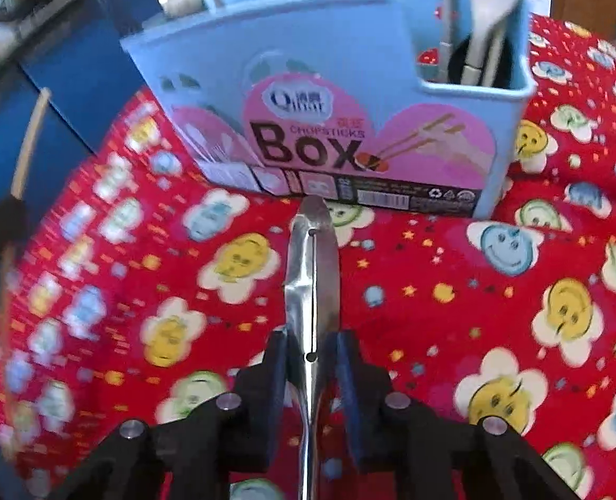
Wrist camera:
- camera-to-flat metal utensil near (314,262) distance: 13 cm
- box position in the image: (309,36)
